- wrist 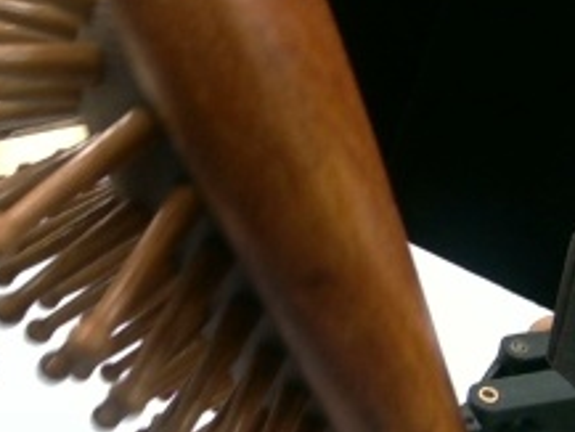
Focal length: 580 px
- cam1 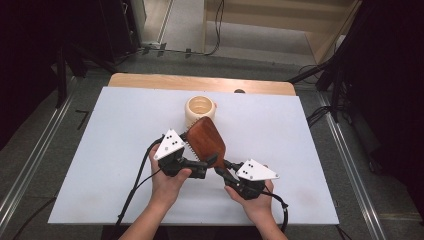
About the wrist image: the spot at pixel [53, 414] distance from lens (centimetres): 26
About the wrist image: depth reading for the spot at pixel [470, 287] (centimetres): 47
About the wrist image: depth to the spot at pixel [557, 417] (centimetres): 16
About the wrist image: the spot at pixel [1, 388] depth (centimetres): 26
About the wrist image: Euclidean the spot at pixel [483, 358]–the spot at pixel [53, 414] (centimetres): 27
